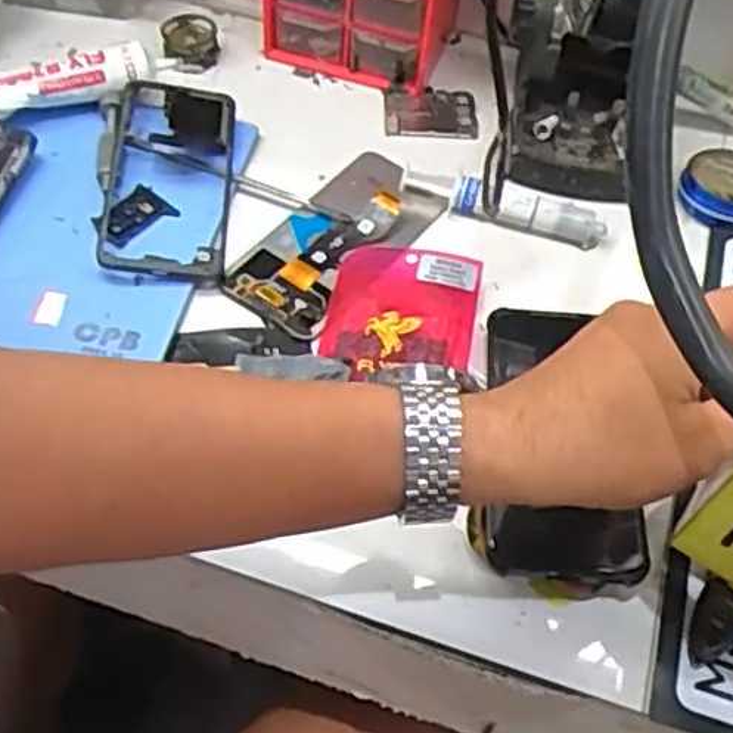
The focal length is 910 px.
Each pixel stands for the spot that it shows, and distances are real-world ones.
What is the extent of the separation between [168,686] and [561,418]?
876mm

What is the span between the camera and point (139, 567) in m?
0.47

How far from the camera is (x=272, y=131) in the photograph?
0.65 metres

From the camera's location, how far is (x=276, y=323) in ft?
1.71

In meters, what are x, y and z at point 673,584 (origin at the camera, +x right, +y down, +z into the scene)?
(0.151, 0.107, 0.445)

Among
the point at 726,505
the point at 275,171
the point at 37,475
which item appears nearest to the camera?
the point at 37,475

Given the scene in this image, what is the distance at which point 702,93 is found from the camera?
613 millimetres

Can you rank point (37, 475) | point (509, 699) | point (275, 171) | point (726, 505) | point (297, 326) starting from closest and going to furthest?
point (37, 475), point (726, 505), point (509, 699), point (297, 326), point (275, 171)

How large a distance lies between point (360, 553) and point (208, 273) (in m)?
0.20

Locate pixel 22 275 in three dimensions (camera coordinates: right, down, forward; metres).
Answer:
(-0.200, -0.053, 0.531)

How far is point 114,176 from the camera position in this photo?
0.57 meters

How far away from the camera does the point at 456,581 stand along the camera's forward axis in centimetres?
44.6

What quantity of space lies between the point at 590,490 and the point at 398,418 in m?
0.08

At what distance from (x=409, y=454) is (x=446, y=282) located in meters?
0.22

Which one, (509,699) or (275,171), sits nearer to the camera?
(509,699)

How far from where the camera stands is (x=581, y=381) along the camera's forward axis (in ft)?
1.10

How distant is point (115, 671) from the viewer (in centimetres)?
107.0

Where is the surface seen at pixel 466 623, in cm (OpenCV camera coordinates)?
(4.8, 12.2, 43.0)

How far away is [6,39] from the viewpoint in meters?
0.74

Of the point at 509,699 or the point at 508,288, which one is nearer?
the point at 509,699

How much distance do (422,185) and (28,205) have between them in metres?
0.25

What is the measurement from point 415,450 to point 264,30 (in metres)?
0.45

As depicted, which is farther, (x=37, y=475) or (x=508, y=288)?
(x=508, y=288)
